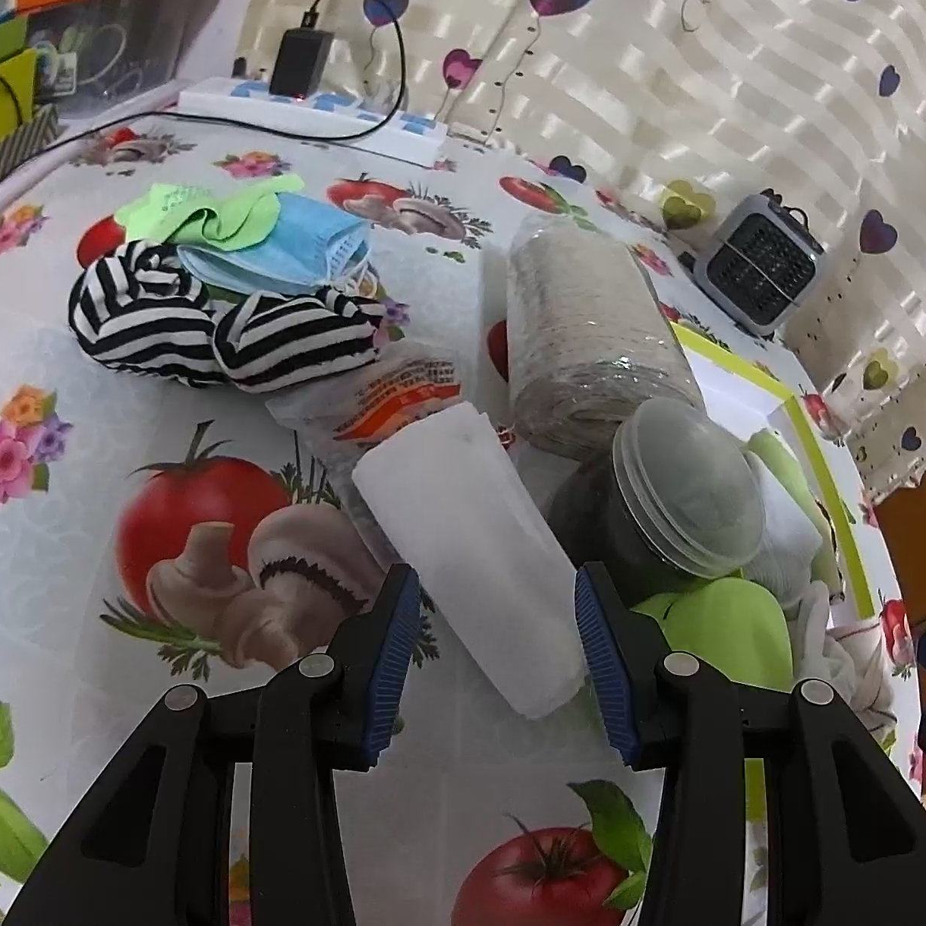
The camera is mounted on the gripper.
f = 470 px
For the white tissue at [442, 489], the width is 1.7 inches.
